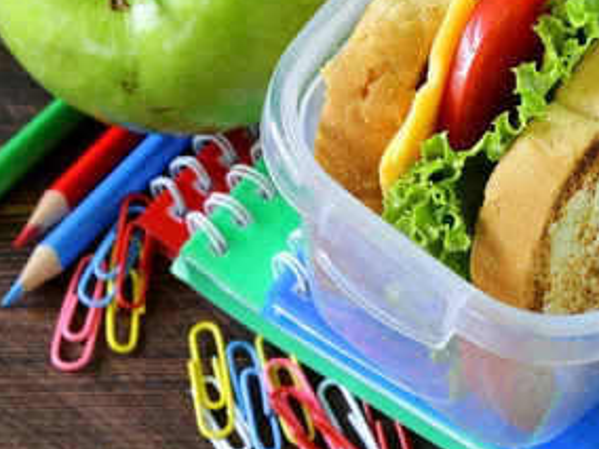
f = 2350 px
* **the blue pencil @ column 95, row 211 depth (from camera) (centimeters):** 51
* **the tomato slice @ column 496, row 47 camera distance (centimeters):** 43
